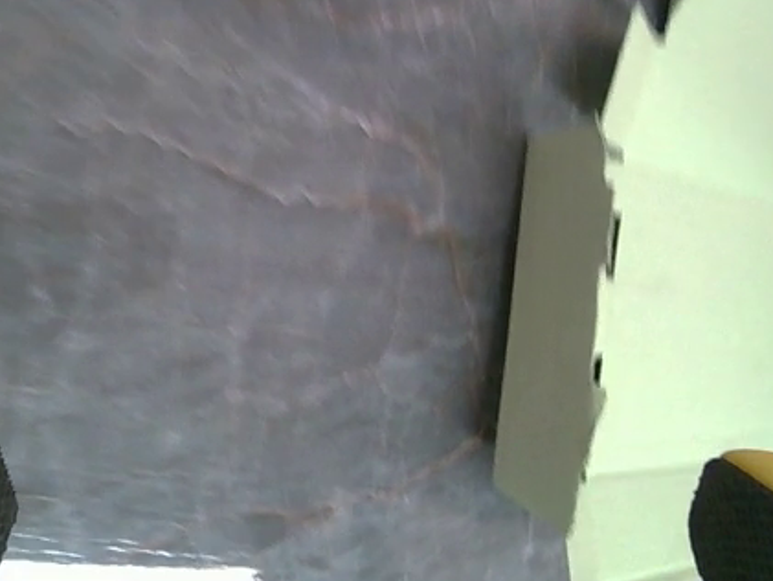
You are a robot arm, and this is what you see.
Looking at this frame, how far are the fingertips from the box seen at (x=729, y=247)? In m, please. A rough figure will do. The gap is 0.23 m.
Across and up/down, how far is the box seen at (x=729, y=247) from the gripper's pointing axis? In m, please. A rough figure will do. Move the gripper 0.14 m to the right and 0.06 m down.
